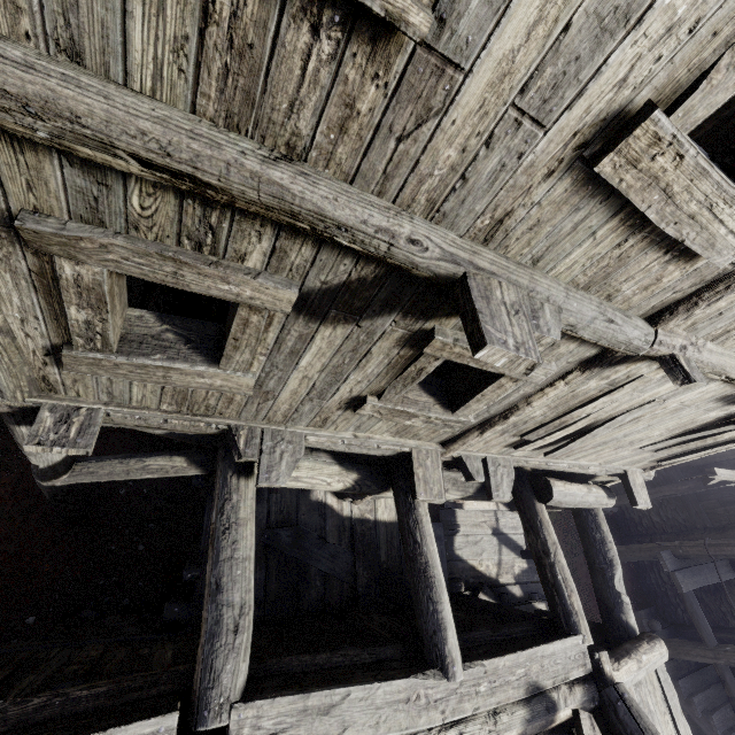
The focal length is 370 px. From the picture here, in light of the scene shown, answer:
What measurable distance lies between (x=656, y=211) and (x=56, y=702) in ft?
16.9

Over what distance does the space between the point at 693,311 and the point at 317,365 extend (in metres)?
2.92

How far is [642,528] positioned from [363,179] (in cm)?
1570

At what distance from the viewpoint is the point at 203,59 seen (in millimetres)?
1353

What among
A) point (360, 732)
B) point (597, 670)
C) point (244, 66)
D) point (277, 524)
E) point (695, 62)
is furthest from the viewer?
point (277, 524)

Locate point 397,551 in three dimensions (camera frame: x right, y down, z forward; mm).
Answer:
(596, 3607, 7191)

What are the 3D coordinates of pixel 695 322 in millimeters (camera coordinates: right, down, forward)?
(2664, -369, 2986)

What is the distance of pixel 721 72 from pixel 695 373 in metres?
2.35

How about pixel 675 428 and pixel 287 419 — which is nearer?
pixel 287 419

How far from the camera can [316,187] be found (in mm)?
1694

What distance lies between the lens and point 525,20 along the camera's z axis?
133 cm

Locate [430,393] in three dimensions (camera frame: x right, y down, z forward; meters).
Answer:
(0.69, 0.28, 4.03)

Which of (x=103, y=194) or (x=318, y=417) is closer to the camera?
(x=103, y=194)

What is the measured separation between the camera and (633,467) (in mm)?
6746

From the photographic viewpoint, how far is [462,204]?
6.32 feet

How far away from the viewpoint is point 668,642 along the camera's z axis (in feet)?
32.2

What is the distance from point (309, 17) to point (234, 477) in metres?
3.66

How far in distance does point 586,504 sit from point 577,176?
5.98 metres

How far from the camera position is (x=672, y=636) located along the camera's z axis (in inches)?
439

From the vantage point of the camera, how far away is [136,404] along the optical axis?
3422 mm

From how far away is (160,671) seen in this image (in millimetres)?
3129

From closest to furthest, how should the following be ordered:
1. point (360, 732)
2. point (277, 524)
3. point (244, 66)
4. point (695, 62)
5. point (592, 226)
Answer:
point (244, 66)
point (695, 62)
point (592, 226)
point (360, 732)
point (277, 524)

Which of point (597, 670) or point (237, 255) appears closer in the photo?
point (237, 255)
